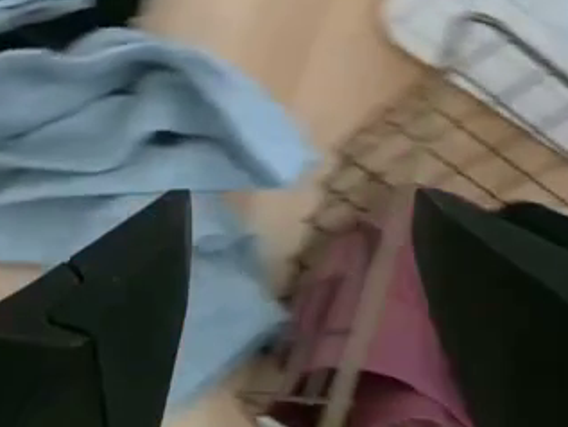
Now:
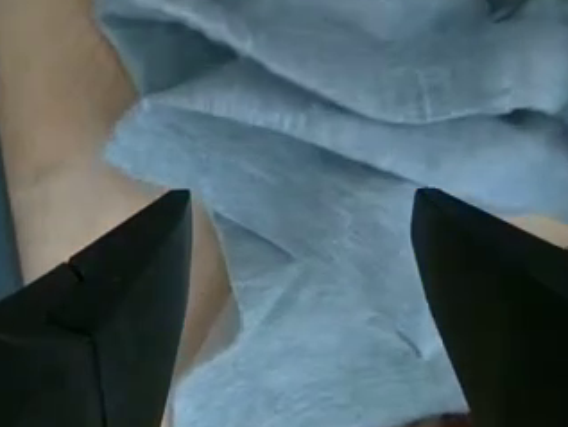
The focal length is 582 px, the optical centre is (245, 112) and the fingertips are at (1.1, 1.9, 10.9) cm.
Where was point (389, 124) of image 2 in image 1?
[107, 171]
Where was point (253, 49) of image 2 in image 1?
[27, 162]
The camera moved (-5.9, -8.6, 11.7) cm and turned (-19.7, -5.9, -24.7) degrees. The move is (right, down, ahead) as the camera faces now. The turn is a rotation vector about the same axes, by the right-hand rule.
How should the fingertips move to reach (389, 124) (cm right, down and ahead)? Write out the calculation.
Same point in image 1: (107, 171)
Lens distortion: small
Without the rotation = (107, 171) rotated by (19.7, 5.9, 24.7) degrees = (195, -78)
Shift in y = -78 - 124 = -202 px
Pixels from centre = -78 - 112 = -190 px
Depth = (focal length * move down - pixels from centre * move ahead) / shift = (582 * (-8.6) - (-190) * 11.7) / (-202) = (-5005.2 - (-2223)) / (-202) = -2782.2 / (-202) = 13.8 cm
Right of the camera = (x - centre x) * depth / focal length = (389 - 245) * 13.8 / 582 = 3.4 cm
Down from the camera = (y - centre y) * depth / focal length = (124 - 112) * 13.8 / 582 = 0.3 cm
Offset = (right, down, depth) - fingertips = (3.4, 0.3, 13.8) - (1.1, 1.9, 10.9) = (2.3, -1.6, 2.9) cm
If I closed now, would that point be between the fingertips? no
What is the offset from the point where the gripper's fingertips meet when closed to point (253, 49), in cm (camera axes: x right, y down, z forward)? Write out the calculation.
Same point in image 1: (27, 162)
Lens distortion: small
Without the rotation = (27, 162) rotated by (19.7, 5.9, 24.7) degrees = (124, -121)
Shift in y = -121 - 49 = -170 px
Pixels from centre = -121 - 112 = -233 px
Depth = (focal length * move down - pixels from centre * move ahead) / shift = (582 * (-8.6) - (-233) * 11.7) / (-170) = (-5005.2 - (-2726.1)) / (-170) = -2279.1 / (-170) = 13.4 cm
Right of the camera = (x - centre x) * depth / focal length = (253 - 245) * 13.4 / 582 = 0.2 cm
Down from the camera = (y - centre y) * depth / focal length = (49 - 112) * 13.4 / 582 = -1.5 cm
Offset = (right, down, depth) - fingertips = (0.2, -1.5, 13.4) - (1.1, 1.9, 10.9) = (-0.9, -3.4, 2.5) cm
If I closed now, would that point be between the fingertips? no
